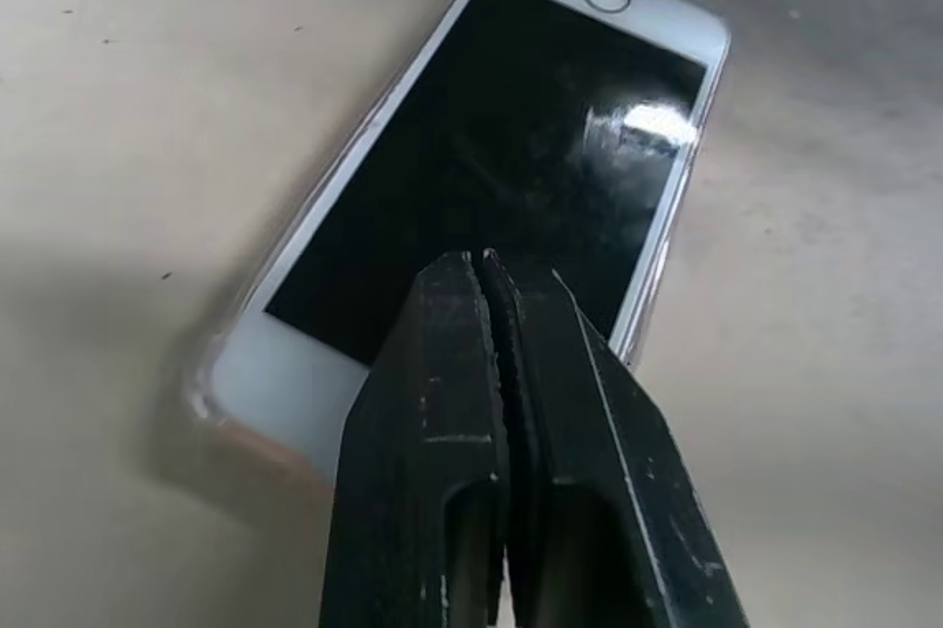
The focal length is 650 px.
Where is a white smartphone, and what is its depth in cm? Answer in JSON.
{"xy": [536, 133], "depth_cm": 12.7}
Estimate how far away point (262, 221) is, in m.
0.11
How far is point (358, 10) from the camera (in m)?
0.14
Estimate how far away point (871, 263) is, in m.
0.13
